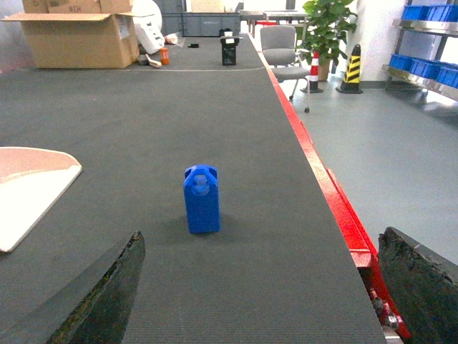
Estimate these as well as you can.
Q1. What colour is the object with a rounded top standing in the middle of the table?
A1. The object is blue.

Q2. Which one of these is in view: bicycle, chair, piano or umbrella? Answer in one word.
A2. Chair

Q3. Which way is the blue block at (202, 200) from the fingertips, left or right, and how far? A rough figure will do. Say it as you would aloud.
A3. left six centimetres

Q4. Distance the end effector must still advance to draw even with the blue block at (202, 200)? A rough figure will do. Say it as you would aloud.
A4. twenty-four centimetres

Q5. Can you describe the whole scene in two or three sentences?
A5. A long dark grey tabletop with a red edge stretches away from the camera, with a small round-topped object standing on it and part of a pale board at the left. Dark gripper fingers show at the bottom corners. Behind the table are cardboard boxes, a chair, a green plant and shelves of bins.

